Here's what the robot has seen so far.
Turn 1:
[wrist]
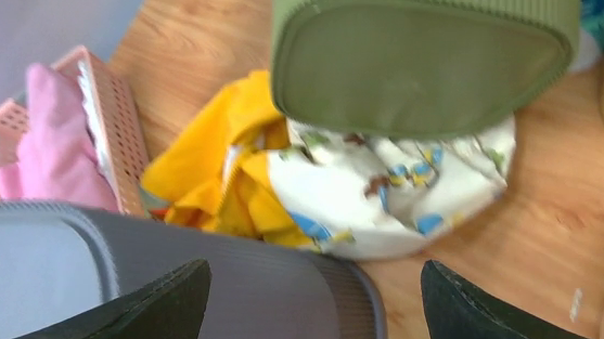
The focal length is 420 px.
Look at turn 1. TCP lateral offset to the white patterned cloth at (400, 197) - right: 6.8 cm
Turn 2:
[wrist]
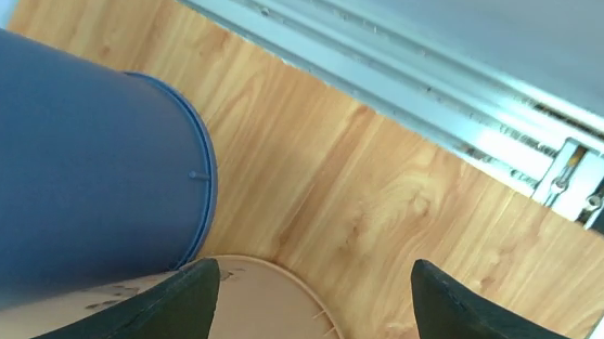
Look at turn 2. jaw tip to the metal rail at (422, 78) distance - 29.3 cm
